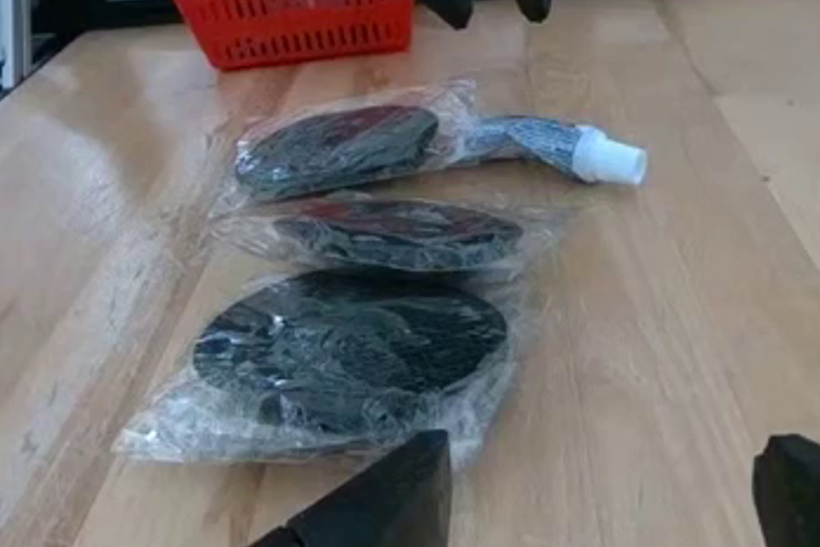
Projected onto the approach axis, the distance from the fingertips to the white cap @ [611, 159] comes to 0.239 m.
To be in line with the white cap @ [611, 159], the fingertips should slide 0.026 m to the right.
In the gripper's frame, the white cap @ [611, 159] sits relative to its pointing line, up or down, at 0.008 m up.
